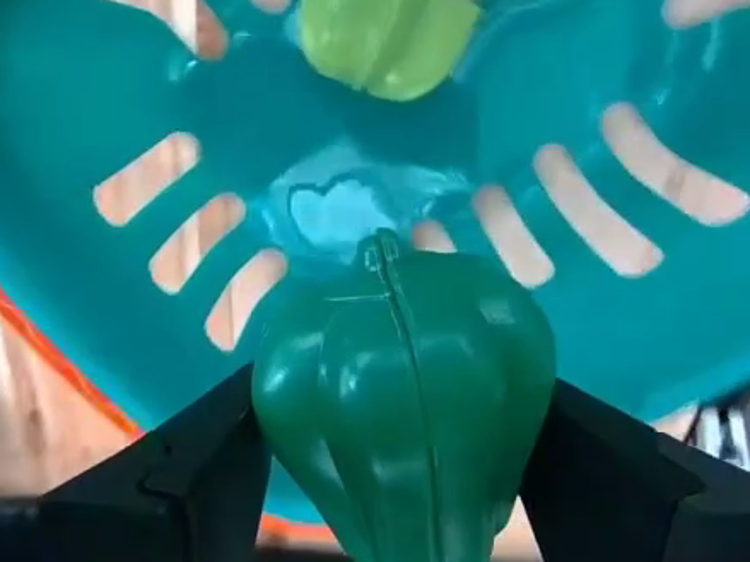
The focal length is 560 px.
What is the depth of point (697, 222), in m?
0.17
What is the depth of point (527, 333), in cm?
7.9
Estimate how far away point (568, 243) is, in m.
0.20
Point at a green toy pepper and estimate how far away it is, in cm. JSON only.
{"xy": [405, 374], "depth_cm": 7.1}
